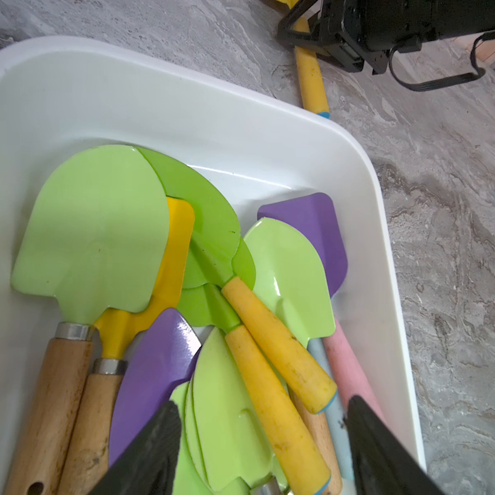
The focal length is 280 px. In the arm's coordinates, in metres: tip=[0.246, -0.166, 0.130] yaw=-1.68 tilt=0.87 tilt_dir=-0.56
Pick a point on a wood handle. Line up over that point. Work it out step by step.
Wood handle: at (38, 461)
Spot straight below the gripper: (192, 377)
Error right in the picture: about -0.074 m
Error up in the picture: about -0.030 m
Picture right, in the arm's axes = (cos(yaw), sin(yaw)) = (cos(-1.68), sin(-1.68)) = (-0.109, -0.994)
Picture up, in the arm's axes = (-sin(yaw), cos(yaw)) = (0.994, -0.109)
Move = error right * picture right + error up * picture up = -0.074 * (-0.109, -0.994) + (-0.030) * (0.994, -0.109) = (-0.022, 0.077) m
New position = tip + move = (0.246, -0.166) + (-0.022, 0.077) = (0.224, -0.089) m
Distance to move = sqrt((-0.022)^2 + 0.077^2) = 0.080 m
Lined up already (within 0.02 m)? 0.080 >= 0.02, so no
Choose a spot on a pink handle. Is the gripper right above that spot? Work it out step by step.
Pink handle: at (351, 380)
Spot straight below the gripper: (192, 377)
Error right in the picture: about 0.107 m
Error up in the picture: about -0.004 m
Picture right, in the arm's axes = (cos(yaw), sin(yaw)) = (cos(-1.68), sin(-1.68)) = (-0.109, -0.994)
Picture up, in the arm's axes = (-sin(yaw), cos(yaw)) = (0.994, -0.109)
Move = error right * picture right + error up * picture up = 0.107 * (-0.109, -0.994) + (-0.004) * (0.994, -0.109) = (-0.016, -0.106) m
New position = tip + move = (0.246, -0.166) + (-0.016, -0.106) = (0.230, -0.272) m
Distance to move = sqrt((-0.016)^2 + (-0.106)^2) = 0.107 m
Lined up (within 0.02 m)? 0.107 >= 0.02, so no
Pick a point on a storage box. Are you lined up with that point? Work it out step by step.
Storage box: at (62, 95)
Spot straight below the gripper: (192, 377)
Error right in the picture: about -0.088 m
Error up in the picture: about 0.138 m
Picture right, in the arm's axes = (cos(yaw), sin(yaw)) = (cos(-1.68), sin(-1.68)) = (-0.109, -0.994)
Picture up, in the arm's axes = (-sin(yaw), cos(yaw)) = (0.994, -0.109)
Move = error right * picture right + error up * picture up = -0.088 * (-0.109, -0.994) + 0.138 * (0.994, -0.109) = (0.147, 0.072) m
New position = tip + move = (0.246, -0.166) + (0.147, 0.072) = (0.393, -0.094) m
Distance to move = sqrt(0.147^2 + 0.072^2) = 0.164 m
Lined up (within 0.02 m)? 0.164 >= 0.02, so no
